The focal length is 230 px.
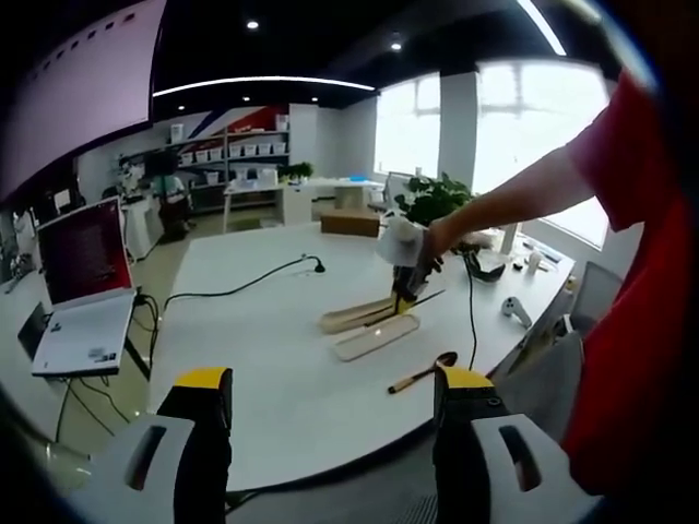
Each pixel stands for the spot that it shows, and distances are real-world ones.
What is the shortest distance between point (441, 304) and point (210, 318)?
0.673 meters

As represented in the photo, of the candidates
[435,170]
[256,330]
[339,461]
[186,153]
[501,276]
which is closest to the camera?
[339,461]

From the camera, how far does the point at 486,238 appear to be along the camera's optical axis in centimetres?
109.0

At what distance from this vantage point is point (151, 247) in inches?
116.62

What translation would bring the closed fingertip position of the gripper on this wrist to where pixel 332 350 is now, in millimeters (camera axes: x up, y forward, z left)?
(-139, 358, 17)

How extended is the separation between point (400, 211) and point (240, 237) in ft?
2.691

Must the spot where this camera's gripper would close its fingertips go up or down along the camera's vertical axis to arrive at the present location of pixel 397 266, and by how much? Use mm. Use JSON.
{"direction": "up", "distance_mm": 46}

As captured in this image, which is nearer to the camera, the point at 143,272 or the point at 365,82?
the point at 143,272

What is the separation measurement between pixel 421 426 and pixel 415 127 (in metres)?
4.091

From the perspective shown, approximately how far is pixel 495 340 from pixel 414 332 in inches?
9.33

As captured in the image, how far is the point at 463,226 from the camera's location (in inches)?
13.08

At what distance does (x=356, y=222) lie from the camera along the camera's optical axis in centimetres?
115.0

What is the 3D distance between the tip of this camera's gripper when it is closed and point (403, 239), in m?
0.237

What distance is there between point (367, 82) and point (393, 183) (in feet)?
9.511

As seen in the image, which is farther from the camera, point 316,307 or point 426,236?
point 316,307

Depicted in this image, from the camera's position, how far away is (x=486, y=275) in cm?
76.7

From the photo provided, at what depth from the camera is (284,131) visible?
16.514 feet

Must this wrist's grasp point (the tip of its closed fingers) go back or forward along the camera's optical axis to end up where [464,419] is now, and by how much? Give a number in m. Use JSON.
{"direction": "back", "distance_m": 0.061}

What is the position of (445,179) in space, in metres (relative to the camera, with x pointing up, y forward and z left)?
(0.422, 1.008, -0.514)

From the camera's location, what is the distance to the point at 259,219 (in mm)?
4072

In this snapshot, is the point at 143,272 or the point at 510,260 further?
the point at 143,272

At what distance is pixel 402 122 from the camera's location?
3530 mm

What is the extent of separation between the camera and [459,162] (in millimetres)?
2543

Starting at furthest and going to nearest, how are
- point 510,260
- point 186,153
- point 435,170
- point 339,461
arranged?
point 186,153, point 435,170, point 510,260, point 339,461

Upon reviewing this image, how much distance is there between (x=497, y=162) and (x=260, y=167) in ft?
16.712

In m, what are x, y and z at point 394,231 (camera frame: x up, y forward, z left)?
(0.048, 0.331, -0.078)

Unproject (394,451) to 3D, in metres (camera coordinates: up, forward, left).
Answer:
(-0.316, 0.288, -0.090)
